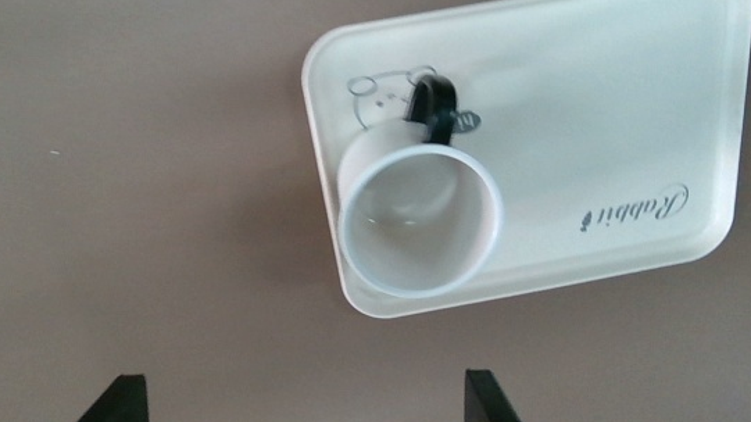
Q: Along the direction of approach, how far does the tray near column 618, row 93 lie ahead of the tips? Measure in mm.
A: 226mm
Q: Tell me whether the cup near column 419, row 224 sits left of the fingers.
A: no
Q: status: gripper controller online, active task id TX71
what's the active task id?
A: the active task id is TX71.
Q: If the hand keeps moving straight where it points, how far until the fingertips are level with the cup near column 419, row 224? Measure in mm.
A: 234mm
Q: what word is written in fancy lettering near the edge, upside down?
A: rabbit
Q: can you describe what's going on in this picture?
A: a white mug with a black handle is sitting on a pale rectangular tray with rounded corners. the tray is on a plain brownish surface, and the dark tips of a gripper poke in at the bottom edge.
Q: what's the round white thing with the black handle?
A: it's a mug.
